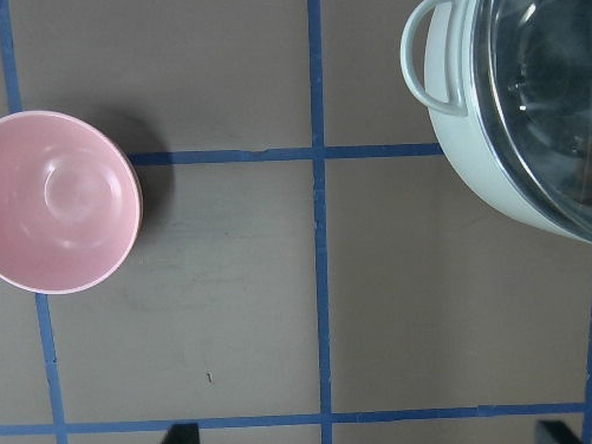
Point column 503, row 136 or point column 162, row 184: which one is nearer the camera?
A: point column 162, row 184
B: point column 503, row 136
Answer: B: point column 503, row 136
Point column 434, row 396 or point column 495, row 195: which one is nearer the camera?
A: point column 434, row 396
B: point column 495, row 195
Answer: B: point column 495, row 195
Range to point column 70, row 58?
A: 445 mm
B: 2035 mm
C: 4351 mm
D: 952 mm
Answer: A: 445 mm
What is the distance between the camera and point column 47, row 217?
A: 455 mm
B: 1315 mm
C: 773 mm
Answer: A: 455 mm
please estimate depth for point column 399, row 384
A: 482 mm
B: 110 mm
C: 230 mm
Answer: A: 482 mm
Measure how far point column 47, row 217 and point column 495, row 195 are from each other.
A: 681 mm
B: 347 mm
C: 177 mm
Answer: B: 347 mm
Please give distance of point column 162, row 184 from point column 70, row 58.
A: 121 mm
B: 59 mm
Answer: A: 121 mm
